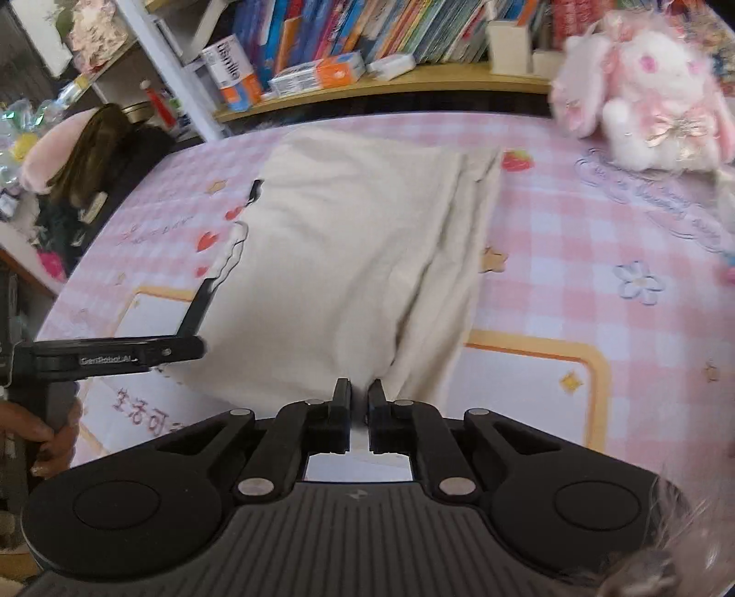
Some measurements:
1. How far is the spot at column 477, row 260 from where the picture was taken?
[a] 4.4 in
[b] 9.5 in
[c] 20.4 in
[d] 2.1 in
[b]
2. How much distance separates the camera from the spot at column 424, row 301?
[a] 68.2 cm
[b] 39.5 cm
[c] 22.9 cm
[c]
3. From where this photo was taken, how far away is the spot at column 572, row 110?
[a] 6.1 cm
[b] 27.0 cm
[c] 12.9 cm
[b]
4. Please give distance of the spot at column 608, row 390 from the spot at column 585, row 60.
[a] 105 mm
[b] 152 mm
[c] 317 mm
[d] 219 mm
[c]
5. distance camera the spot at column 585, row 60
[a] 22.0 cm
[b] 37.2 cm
[a]
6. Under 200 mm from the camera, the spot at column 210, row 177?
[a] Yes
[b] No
[b]
